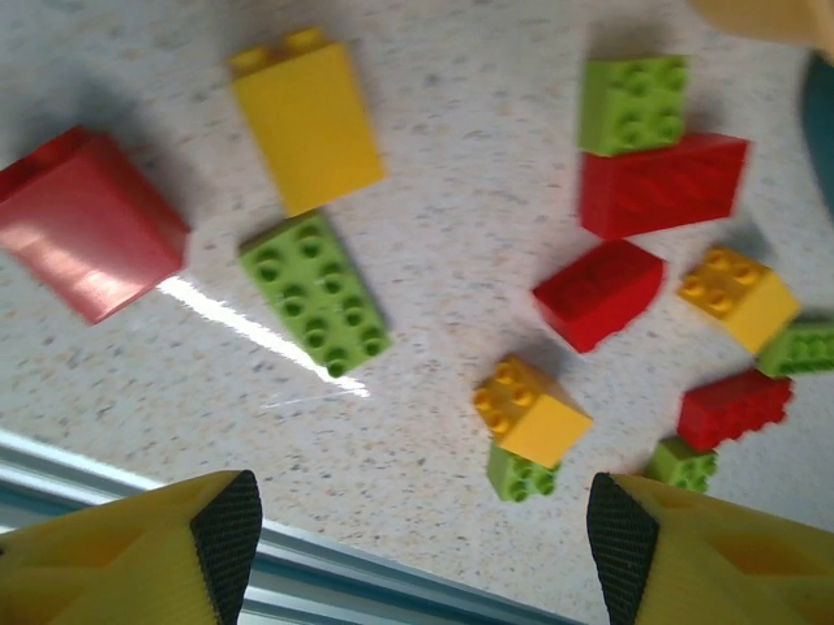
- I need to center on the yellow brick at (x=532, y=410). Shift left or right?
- Right!
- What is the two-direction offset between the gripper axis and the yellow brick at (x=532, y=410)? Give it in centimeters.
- Move the gripper 4.6 cm to the right and 6.3 cm down.
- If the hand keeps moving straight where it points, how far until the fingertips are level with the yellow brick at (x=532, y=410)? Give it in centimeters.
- It's 10.7 cm.
